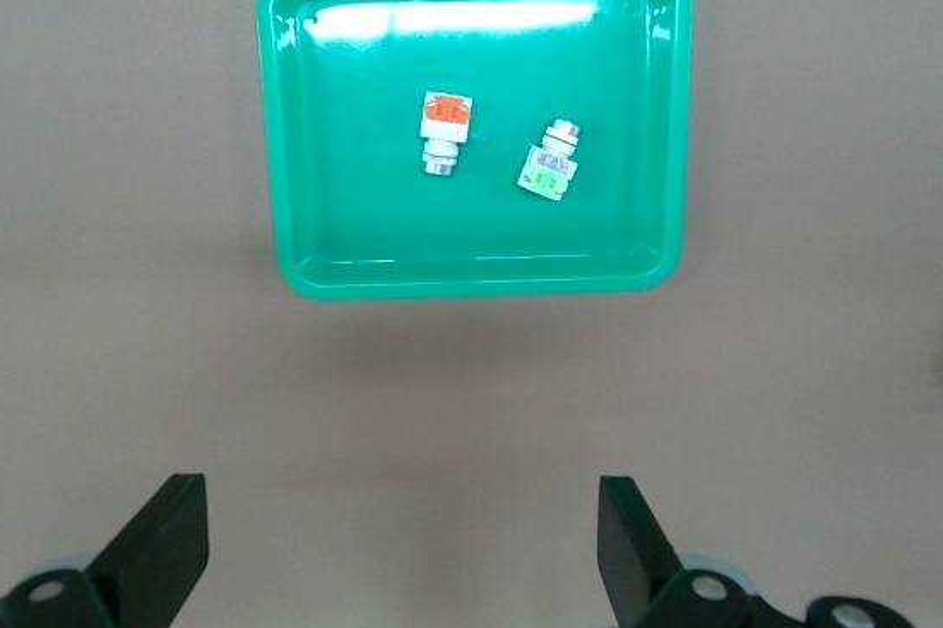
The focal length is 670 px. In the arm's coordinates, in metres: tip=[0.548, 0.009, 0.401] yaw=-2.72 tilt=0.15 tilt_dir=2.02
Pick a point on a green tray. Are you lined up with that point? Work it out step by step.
Green tray: at (373, 218)
Spot straight below the gripper: (431, 200)
Error right in the image ≈ -0.049 m
Error up in the image ≈ -0.015 m
Image right, in the arm's axes = (cos(yaw), sin(yaw)) = (cos(-2.72), sin(-2.72)) = (-0.912, -0.409)
Image up, in the arm's axes = (-sin(yaw), cos(yaw)) = (0.409, -0.912)
Move = error right × image right + error up × image up = -0.049 × (-0.912, -0.409) + (-0.015) × (0.409, -0.912) = (0.039, 0.034) m
Goal = tip + move = (0.548, 0.009) + (0.039, 0.034) = (0.587, 0.043) m
Distance to move = √(0.039² + 0.034²) = 0.052 m
Lined up (within 0.02 m)? 0.052 ≥ 0.02, so no
